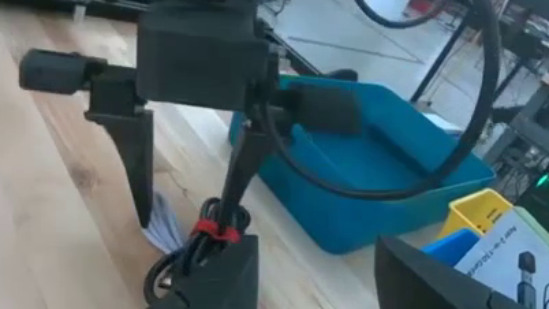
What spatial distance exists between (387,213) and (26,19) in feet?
1.357

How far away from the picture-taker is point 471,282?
77mm

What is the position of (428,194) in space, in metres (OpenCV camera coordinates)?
(0.132, 0.035, 0.380)

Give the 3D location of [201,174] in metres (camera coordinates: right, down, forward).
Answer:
(-0.062, 0.017, 0.377)

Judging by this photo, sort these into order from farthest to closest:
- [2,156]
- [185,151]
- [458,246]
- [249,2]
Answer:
[185,151]
[458,246]
[2,156]
[249,2]

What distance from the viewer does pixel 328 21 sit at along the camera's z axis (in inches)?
173.42

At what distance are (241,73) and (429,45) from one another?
13.760 ft

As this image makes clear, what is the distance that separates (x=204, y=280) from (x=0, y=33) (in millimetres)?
448

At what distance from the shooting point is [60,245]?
0.261m

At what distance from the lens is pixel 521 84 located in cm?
314.9

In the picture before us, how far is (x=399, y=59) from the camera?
415.9cm

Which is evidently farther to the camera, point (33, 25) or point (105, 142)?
point (33, 25)

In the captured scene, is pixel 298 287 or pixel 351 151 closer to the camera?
pixel 298 287

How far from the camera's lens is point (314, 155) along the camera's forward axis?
1.161 feet

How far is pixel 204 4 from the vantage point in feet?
0.738

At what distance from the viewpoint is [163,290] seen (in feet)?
0.861

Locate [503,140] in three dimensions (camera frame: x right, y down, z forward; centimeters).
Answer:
(159.4, -9.8, 307.9)

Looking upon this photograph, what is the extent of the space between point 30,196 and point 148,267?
89 millimetres

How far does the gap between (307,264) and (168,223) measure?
11.0cm

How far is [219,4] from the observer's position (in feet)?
0.754

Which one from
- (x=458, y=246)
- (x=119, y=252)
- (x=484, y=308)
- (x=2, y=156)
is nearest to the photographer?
(x=484, y=308)

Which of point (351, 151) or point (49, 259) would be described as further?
point (351, 151)

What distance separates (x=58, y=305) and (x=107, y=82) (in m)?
0.121
